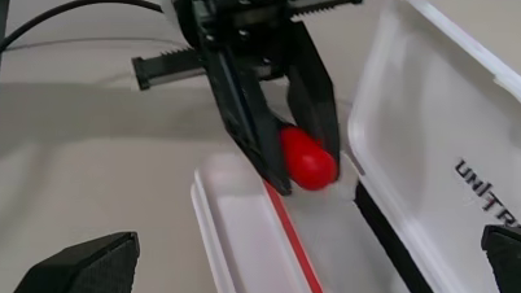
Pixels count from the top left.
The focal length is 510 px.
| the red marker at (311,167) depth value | 20.2 cm |
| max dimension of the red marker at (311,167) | 2.6 cm |
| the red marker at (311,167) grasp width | 1.7 cm |
